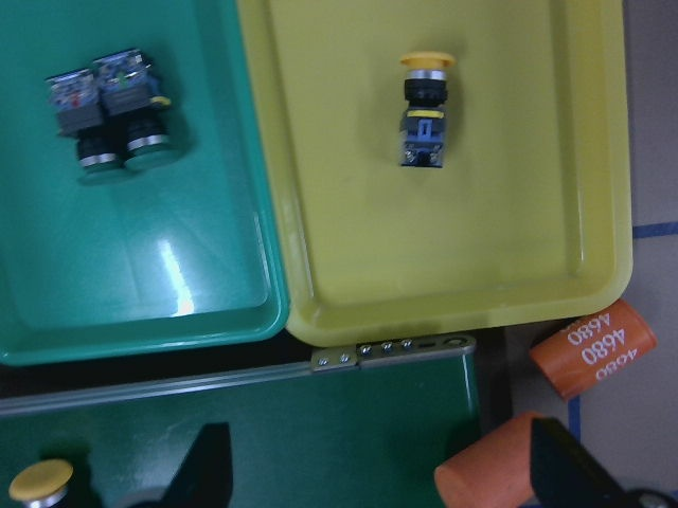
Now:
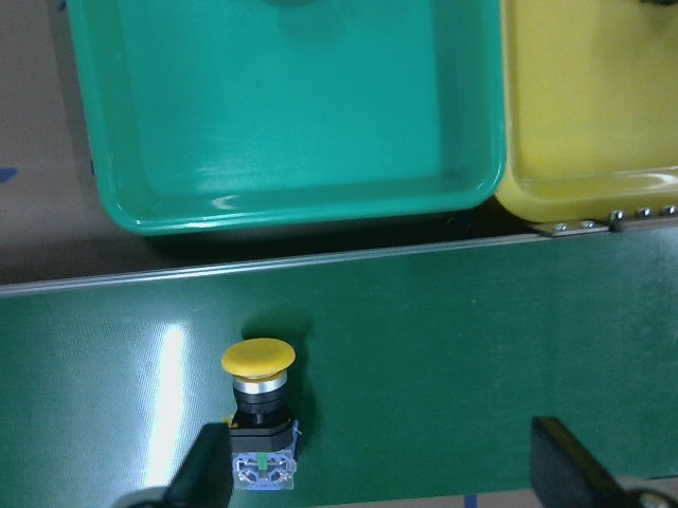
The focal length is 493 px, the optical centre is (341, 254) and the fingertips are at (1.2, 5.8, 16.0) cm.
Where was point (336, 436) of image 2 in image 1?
out of view
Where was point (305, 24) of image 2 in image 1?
[129, 192]
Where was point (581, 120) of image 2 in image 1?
[364, 256]
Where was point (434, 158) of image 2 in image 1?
[244, 293]
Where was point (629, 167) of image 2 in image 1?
[406, 295]
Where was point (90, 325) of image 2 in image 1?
out of view
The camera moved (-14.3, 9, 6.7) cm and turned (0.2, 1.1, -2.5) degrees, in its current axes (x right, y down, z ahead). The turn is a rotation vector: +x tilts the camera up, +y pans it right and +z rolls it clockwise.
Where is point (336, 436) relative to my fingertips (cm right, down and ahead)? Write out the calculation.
In image 1: out of view, so can't triangulate
Depth: about 28.7 cm
Right of the camera = (x - centre x) * depth / focal length = (336 - 341) * 28.7 / 493 = -0.3 cm
Down from the camera = (y - centre y) * depth / focal length = (436 - 254) * 28.7 / 493 = 10.6 cm
From the fingertips = (right, down, depth) - fingertips = (-0.3, 10.6, 28.7) - (1.2, 5.8, 16.0) = (-1.5, 4.8, 12.7) cm
Between the fingers? no
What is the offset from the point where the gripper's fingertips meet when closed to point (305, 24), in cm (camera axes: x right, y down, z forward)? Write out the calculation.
In image 1: (129, 192)
Lens distortion: small
Corrected for the turn = (129, 192) rotated by (-0.2, -1.1, 2.5) degrees = (121, 184)
Shift in x = 121 - 305 = -184 px
Pixels from centre = 121 - 341 = -220 px
Depth = (focal length * move right - pixels from centre * move ahead) / shift = (493 * (-14.3) - (-220) * 6.7) / (-184) = (-7049.9 - (-1474)) / (-184) = -5575.9 / (-184) = 30.3 cm
Right of the camera = (x - centre x) * depth / focal length = (305 - 341) * 30.3 / 493 = -2.2 cm
Down from the camera = (y - centre y) * depth / focal length = (24 - 254) * 30.3 / 493 = -14.1 cm
From the fingertips = (right, down, depth) - fingertips = (-2.2, -14.1, 30.3) - (1.2, 5.8, 16.0) = (-3.4, -19.9, 14.3) cm
Between the fingers? no
